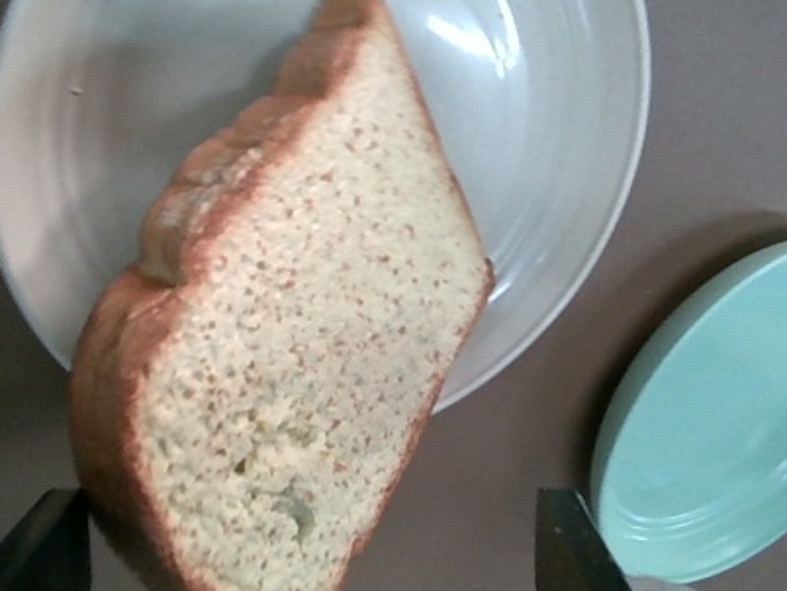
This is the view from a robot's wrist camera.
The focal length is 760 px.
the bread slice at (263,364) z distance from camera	15.1 centimeters.
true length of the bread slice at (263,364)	11.8 centimeters.
